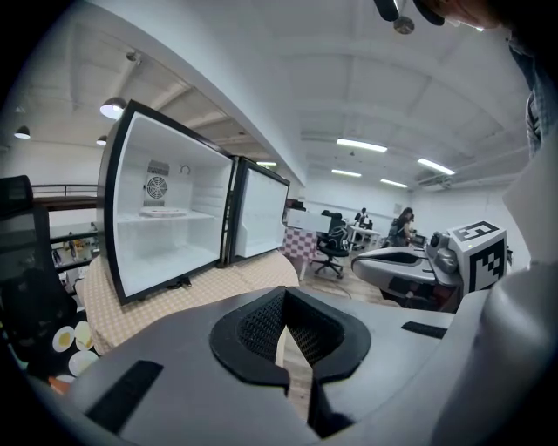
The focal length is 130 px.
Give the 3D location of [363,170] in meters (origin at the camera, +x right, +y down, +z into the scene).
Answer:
(3.163, -2.025, 4.529)

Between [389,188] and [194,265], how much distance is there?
20.856ft

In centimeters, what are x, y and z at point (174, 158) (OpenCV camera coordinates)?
(-43.3, -25.7, 41.4)

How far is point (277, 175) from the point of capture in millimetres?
715

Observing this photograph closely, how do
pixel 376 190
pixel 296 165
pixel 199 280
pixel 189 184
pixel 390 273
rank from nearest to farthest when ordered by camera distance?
pixel 390 273 → pixel 199 280 → pixel 189 184 → pixel 296 165 → pixel 376 190

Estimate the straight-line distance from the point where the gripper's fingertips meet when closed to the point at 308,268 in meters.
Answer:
2.384

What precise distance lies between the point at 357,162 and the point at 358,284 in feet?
14.765

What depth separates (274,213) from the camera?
0.758 meters

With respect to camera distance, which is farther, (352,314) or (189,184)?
(189,184)

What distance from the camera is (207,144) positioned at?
1.157 ft

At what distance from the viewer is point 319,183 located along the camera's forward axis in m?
5.098

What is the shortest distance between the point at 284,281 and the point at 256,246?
217 mm

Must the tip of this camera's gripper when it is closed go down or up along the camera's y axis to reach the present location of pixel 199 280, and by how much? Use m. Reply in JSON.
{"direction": "down", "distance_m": 0.166}

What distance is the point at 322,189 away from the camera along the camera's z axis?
5.070 m

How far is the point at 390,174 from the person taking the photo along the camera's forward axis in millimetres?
4189

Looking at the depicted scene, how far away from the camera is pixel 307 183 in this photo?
5205mm

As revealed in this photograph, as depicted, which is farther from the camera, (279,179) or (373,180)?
(373,180)

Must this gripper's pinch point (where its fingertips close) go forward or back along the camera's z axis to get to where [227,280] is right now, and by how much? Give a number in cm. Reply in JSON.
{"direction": "forward", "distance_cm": 36.1}

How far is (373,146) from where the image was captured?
2505mm

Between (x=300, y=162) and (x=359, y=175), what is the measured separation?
8.172 feet

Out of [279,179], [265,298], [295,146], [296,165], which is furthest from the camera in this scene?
[296,165]

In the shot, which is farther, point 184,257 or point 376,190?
point 376,190

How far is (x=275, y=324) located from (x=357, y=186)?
5753mm

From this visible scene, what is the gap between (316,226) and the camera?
1.885m

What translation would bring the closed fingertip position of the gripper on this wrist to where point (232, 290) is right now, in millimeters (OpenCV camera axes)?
(-186, 192, 311)

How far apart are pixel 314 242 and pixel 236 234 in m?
1.366

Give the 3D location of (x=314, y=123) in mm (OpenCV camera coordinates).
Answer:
(862, -2681, 3048)
